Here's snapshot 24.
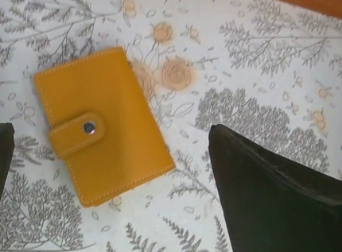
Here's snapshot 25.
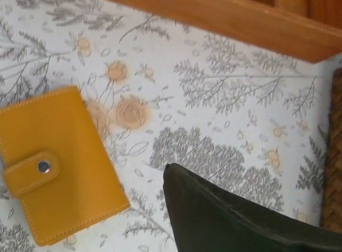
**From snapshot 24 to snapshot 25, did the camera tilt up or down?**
Up.

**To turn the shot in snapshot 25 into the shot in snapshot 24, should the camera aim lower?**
Yes.

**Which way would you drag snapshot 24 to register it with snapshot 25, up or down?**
Down.

